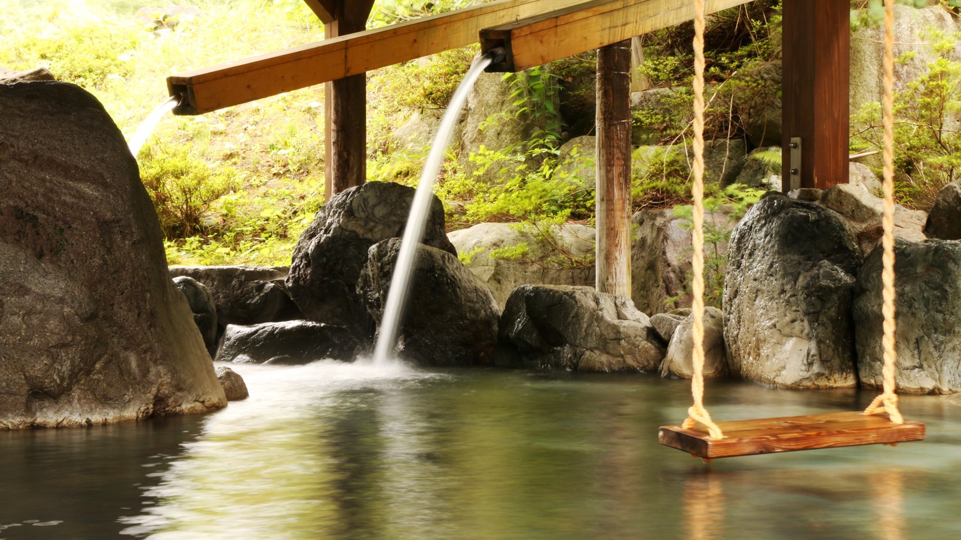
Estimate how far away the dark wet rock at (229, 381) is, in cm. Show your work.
Opposite edges: (224, 366), (240, 400)
Physical size ≈ 24.7 cm
Apparent size = √((240 - 224)² + (400 - 366)²) = 38 px
Focal length ≈ 960 px
Depth = focal length × physical size / apparent size = 960 × 24.7 / 38 = 624.0 cm
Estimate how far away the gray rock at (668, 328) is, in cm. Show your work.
Opposite edges: (684, 316), (666, 343)
Physical size ≈ 27.1 cm
Apparent size = √((684 - 666)² + (343 - 316)²) = 32 px
Depth = focal length × physical size / apparent size = 960 × 27.1 / 32 = 813.0 cm
